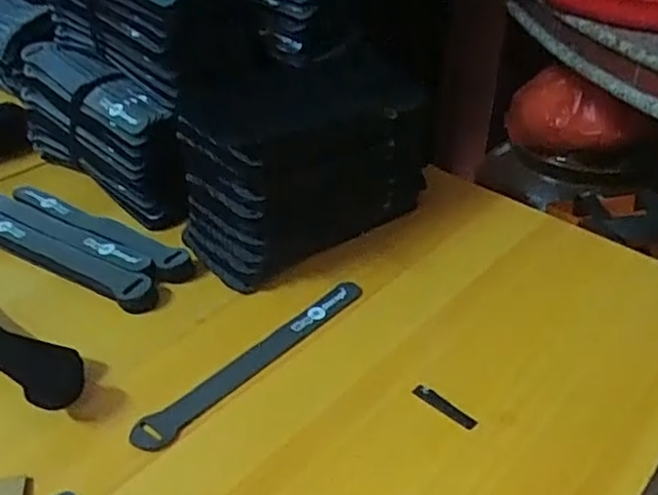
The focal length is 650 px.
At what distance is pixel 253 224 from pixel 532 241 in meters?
0.27

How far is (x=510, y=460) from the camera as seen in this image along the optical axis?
391mm

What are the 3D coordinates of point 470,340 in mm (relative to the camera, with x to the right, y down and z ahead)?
(103, 68, 475)

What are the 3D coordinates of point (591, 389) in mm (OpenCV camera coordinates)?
(180, 97, 446)

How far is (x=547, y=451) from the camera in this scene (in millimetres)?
397

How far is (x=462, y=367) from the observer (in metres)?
0.45

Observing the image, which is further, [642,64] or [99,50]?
[642,64]

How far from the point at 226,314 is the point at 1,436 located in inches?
6.48

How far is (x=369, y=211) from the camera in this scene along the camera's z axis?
559 millimetres

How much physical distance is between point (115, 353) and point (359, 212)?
0.732ft

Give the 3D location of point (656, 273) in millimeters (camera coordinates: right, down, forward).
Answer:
(276, 22, 549)

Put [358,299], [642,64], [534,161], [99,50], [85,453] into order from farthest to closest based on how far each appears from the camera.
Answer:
[534,161] → [642,64] → [99,50] → [358,299] → [85,453]

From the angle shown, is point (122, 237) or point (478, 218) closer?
point (122, 237)

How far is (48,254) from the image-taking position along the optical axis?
50.9 centimetres

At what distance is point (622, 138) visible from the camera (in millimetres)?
1016

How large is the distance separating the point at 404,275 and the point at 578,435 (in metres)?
0.18

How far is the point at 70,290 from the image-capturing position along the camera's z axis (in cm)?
51.5

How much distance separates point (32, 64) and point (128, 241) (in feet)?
0.73

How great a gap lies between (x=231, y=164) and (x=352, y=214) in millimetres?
144

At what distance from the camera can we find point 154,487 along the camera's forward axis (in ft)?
1.19

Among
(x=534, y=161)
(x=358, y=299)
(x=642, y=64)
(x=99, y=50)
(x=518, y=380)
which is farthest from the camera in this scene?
(x=534, y=161)

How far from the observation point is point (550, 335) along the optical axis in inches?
19.35

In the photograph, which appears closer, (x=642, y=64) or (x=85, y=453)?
(x=85, y=453)
